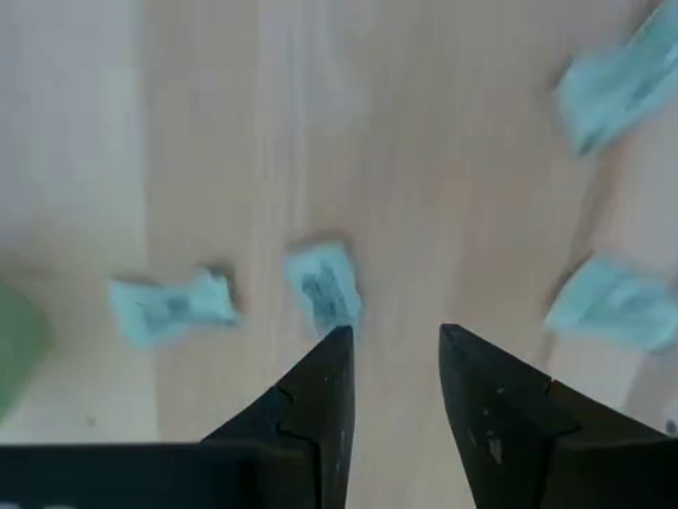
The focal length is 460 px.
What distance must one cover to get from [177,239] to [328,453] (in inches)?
6.74

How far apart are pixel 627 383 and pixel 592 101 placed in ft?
0.46

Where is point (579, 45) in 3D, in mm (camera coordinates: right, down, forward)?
(93, -80, 173)

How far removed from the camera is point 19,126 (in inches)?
8.06

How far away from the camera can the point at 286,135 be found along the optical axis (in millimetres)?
195

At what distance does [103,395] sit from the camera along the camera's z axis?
0.834ft

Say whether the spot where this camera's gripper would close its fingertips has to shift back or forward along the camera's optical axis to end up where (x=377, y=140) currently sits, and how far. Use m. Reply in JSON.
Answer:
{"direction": "forward", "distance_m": 0.084}

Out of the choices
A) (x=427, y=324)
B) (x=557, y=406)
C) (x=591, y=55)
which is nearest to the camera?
(x=557, y=406)

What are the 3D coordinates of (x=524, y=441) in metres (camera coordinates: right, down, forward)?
(0.027, 0.027, 0.064)

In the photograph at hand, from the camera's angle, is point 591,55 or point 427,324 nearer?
point 591,55

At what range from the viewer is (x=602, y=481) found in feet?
0.15

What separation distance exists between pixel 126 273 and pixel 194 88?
9.6cm

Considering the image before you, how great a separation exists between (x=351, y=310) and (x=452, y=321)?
0.05m

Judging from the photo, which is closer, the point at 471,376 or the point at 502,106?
the point at 471,376

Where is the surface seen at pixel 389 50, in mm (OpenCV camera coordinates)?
(20, -81, 180)

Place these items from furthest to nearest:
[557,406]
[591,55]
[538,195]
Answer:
[538,195] > [591,55] > [557,406]

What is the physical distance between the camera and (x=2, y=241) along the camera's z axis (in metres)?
0.23

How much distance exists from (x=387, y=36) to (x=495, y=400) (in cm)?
15.2

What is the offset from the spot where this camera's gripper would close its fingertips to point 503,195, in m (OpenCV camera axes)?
(0.058, -0.046, 0.087)

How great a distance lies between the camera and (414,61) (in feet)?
0.59

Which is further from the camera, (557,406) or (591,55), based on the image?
(591,55)

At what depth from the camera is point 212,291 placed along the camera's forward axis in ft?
0.73

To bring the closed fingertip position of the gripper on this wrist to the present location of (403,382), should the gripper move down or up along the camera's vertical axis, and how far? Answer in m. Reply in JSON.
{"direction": "down", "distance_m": 0.046}

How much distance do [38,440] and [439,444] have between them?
234 millimetres

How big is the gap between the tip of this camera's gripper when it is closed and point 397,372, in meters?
0.13

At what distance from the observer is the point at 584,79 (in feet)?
0.58

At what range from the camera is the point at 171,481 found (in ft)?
0.12
